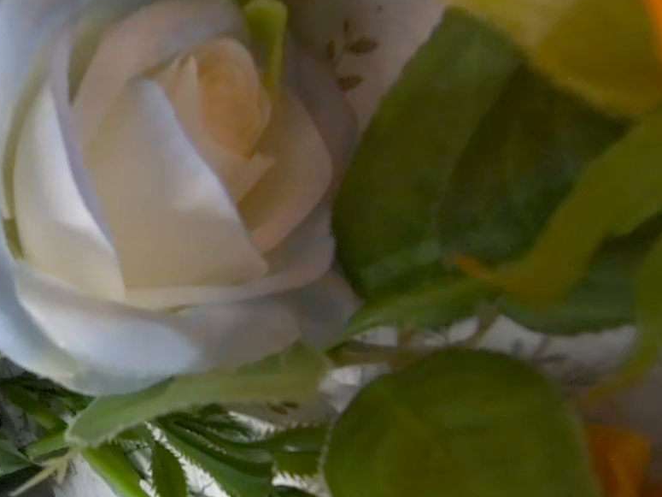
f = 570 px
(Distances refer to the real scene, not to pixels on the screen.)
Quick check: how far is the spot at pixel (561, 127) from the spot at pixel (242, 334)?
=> Roughly 50 millimetres.
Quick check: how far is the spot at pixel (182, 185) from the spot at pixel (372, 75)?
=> Roughly 48 millimetres.
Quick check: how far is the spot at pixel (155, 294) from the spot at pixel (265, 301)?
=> Roughly 20 millimetres.
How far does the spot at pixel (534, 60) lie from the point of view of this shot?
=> Roughly 87 millimetres.
